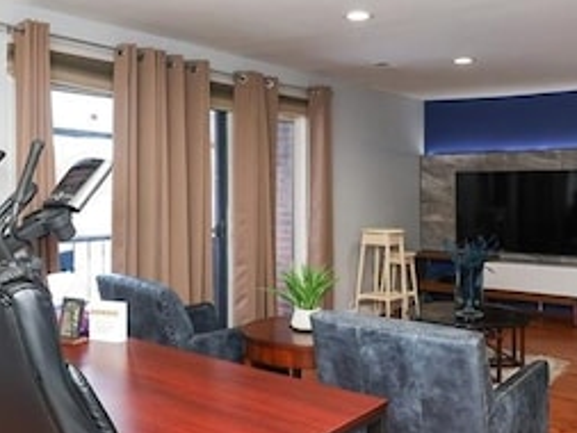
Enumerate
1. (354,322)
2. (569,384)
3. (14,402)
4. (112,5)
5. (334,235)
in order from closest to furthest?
(14,402) < (354,322) < (112,5) < (569,384) < (334,235)

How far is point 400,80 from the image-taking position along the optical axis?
605 centimetres

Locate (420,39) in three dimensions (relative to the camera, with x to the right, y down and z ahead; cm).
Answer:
(86, -115, 442)

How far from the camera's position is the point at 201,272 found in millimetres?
4409

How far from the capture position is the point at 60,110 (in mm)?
4191

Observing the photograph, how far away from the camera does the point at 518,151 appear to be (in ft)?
22.1

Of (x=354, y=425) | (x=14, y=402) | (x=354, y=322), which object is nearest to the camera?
(x=14, y=402)

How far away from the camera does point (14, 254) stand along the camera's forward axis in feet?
9.83

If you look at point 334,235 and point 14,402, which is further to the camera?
point 334,235

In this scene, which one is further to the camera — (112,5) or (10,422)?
(112,5)

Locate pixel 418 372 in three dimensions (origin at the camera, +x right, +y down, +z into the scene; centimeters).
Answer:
(44, 53, 229)

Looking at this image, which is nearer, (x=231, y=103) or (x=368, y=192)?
(x=231, y=103)

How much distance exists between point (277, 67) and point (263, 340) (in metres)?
2.61

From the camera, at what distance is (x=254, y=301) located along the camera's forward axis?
4869 millimetres

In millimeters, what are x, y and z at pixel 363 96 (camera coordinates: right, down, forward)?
(704, -1126, 6365)

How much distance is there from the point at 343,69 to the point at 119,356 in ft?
12.4

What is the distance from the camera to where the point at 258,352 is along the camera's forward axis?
3.43 metres

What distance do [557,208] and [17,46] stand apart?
5.03m

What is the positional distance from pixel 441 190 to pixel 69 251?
4.05 m

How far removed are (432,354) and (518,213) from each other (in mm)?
4801

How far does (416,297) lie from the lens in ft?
20.8

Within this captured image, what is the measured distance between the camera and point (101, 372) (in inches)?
82.0

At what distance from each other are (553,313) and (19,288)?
6.29m
